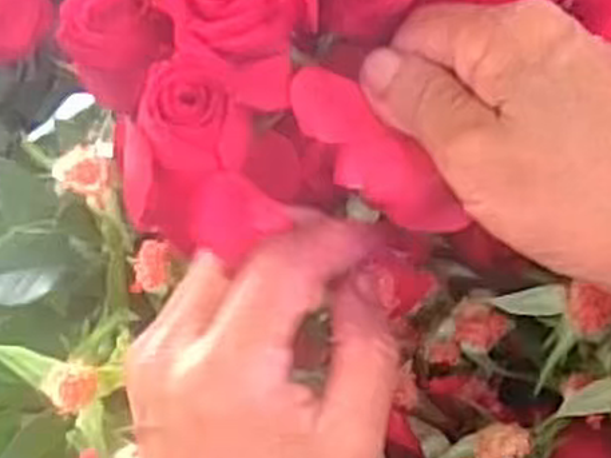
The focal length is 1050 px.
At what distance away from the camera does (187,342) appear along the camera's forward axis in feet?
0.94

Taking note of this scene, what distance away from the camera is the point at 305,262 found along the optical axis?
0.967 ft

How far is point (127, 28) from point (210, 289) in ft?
0.30

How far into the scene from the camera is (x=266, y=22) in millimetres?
300

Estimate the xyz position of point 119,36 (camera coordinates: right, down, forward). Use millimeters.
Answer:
(-58, -60, 330)

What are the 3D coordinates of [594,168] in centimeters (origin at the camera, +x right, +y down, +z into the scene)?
(7.5, -1.6, 26.8)

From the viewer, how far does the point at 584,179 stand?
0.27 m

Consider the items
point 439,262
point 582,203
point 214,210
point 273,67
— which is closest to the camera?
point 582,203

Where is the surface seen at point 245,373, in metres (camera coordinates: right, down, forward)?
(-0.016, 0.038, 0.279)

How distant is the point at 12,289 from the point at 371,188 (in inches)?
6.78

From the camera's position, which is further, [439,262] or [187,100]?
[439,262]

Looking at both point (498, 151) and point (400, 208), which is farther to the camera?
point (400, 208)

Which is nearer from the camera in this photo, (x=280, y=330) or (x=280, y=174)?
(x=280, y=330)

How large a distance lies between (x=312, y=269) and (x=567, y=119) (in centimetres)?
8.1

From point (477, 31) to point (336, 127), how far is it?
5.5 cm

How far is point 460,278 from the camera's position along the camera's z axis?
37.4 cm

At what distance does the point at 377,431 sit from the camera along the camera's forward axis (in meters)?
0.30

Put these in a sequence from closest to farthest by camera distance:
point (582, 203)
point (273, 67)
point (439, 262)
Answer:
point (582, 203) < point (273, 67) < point (439, 262)

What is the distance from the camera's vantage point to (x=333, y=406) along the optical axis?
0.30 meters

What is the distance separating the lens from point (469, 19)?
0.980 ft

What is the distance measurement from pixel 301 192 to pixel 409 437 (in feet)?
0.31

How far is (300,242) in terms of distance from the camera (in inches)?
11.78

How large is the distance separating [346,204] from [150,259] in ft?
0.22
